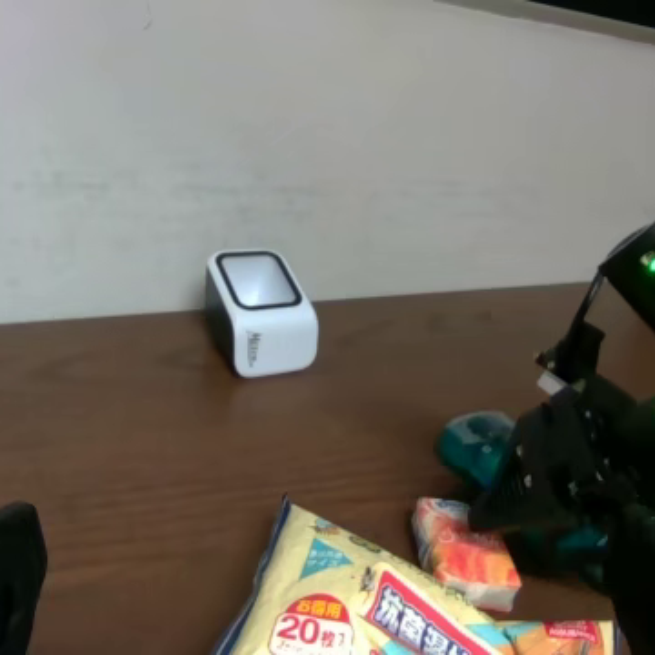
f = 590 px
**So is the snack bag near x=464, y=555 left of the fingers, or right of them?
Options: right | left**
right

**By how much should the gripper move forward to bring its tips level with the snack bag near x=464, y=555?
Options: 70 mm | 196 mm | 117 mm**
196 mm

